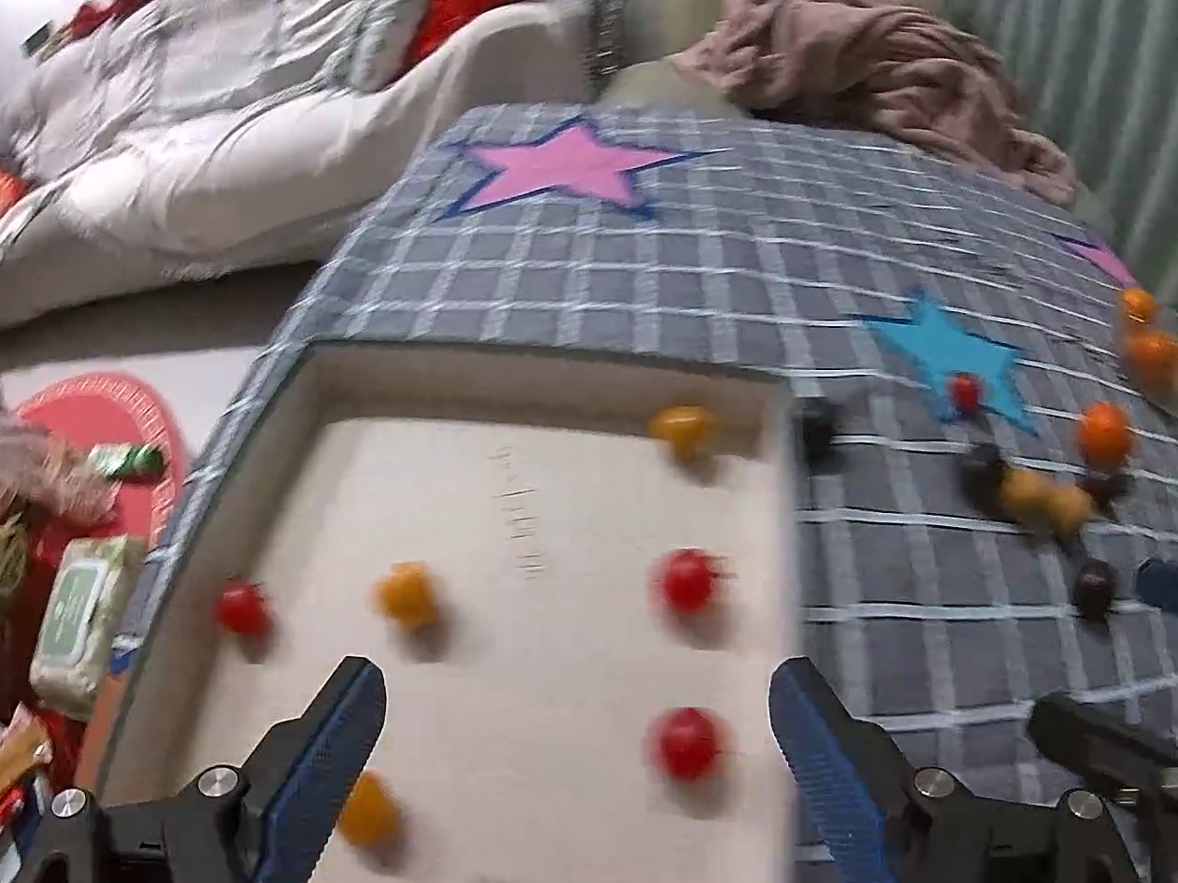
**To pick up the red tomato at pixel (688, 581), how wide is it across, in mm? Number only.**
19

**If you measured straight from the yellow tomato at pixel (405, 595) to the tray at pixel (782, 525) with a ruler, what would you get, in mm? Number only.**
127

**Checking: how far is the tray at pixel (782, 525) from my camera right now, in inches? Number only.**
7.4

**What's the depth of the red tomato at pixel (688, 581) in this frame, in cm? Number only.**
18.0

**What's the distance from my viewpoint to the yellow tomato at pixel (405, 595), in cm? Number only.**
17.7

